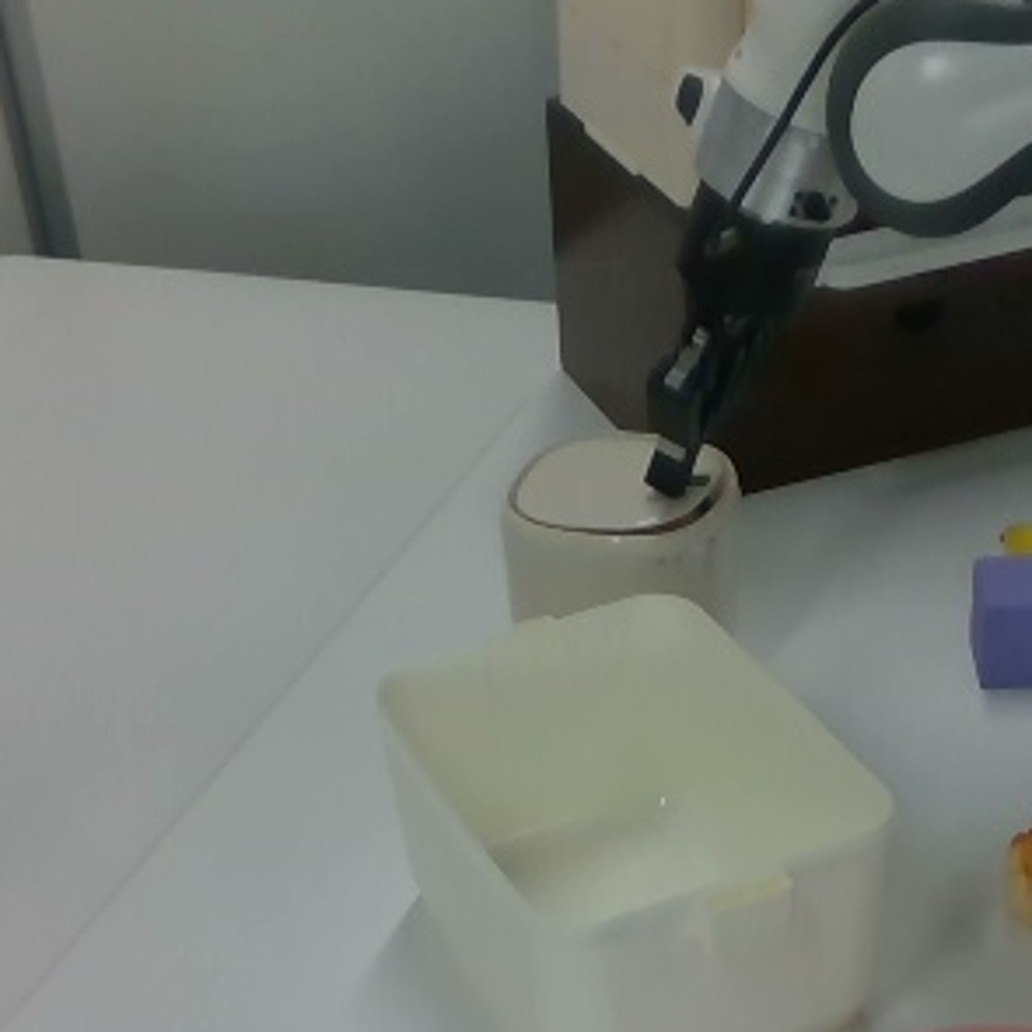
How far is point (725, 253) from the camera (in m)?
1.083
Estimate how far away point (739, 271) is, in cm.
108.5
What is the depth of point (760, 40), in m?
1.028
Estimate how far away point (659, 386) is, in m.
1.108
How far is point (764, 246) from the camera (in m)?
1.074
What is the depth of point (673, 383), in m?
1.105
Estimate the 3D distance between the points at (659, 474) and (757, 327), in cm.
9.8
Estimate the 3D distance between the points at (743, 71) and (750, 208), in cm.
6.4
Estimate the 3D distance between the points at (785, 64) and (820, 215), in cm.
7.3
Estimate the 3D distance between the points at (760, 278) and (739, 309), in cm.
2.0
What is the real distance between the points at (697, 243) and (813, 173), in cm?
7.6
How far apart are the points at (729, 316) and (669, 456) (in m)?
0.103
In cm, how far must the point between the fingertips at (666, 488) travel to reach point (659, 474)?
1.8
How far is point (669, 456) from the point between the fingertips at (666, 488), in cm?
3.0
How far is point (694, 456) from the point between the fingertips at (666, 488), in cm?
3.1
